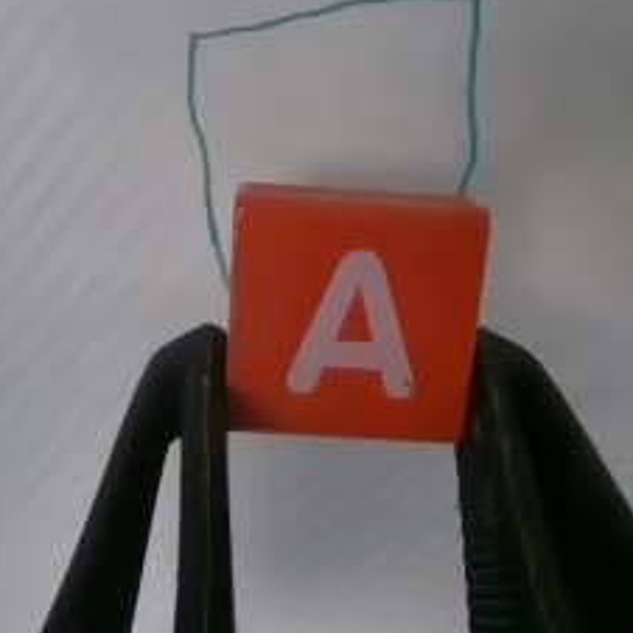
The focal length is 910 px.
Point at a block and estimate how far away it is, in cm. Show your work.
Pixel: (359, 261)
Edges: (231, 306), (478, 321)
Apparent size = √((478 − 231)² + (321 − 306)²) = 247 px
Physical size ≈ 3.0 cm
Depth = focal length × physical size / apparent size = 910 × 3.0 / 247 = 11.1 cm
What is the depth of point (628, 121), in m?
0.14
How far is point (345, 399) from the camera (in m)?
0.11
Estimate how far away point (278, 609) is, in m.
0.18
